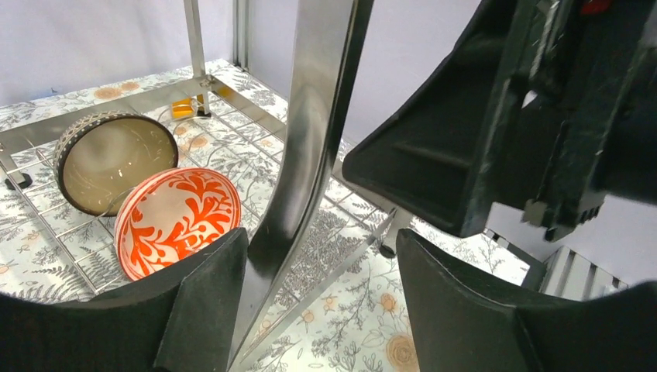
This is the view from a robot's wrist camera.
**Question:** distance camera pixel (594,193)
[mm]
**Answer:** 123 mm

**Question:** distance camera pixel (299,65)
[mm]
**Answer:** 108 mm

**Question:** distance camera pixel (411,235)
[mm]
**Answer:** 131 mm

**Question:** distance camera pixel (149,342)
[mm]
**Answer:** 66 mm

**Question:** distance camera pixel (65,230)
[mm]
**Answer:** 367 mm

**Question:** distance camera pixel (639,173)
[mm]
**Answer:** 111 mm

